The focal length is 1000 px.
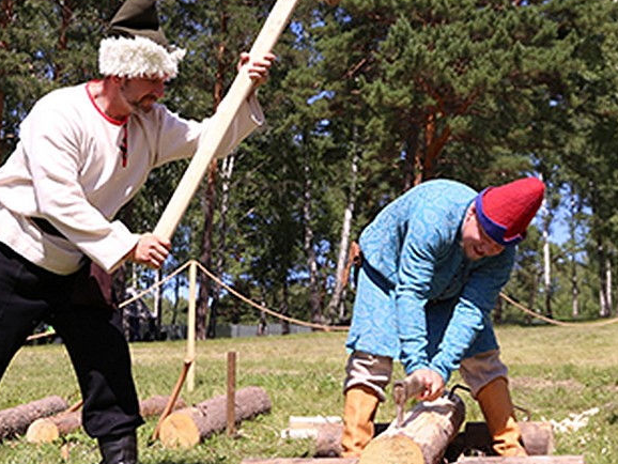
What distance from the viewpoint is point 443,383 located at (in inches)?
174

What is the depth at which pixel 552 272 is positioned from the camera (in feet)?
160

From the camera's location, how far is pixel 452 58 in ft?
72.8

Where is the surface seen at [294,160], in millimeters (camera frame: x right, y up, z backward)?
(-435, 2263, -32146)

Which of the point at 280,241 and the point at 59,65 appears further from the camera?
the point at 280,241

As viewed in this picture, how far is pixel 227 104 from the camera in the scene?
4.65 meters

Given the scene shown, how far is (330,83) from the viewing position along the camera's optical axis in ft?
82.1

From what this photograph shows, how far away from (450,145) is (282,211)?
980 centimetres

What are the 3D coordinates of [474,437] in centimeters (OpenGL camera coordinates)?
(86, -107, -523)

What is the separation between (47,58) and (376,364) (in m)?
21.1

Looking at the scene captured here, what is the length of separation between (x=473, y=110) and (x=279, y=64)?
5.49 metres

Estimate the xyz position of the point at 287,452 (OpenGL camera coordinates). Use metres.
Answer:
(-0.12, -1.28, -5.94)

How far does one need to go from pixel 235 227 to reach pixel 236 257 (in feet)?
5.40

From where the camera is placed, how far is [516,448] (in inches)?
201

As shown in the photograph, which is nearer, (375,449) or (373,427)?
(375,449)

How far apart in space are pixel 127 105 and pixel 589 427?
3.96 meters

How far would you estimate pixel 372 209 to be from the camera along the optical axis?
3012cm

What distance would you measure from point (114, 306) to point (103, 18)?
2175 centimetres

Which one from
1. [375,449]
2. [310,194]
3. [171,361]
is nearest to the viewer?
[375,449]

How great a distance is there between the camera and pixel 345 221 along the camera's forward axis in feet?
94.8

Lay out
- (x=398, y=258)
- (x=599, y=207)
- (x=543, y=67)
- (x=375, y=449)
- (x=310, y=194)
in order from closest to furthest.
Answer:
1. (x=375, y=449)
2. (x=398, y=258)
3. (x=543, y=67)
4. (x=310, y=194)
5. (x=599, y=207)

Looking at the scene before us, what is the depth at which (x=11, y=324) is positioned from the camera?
174 inches
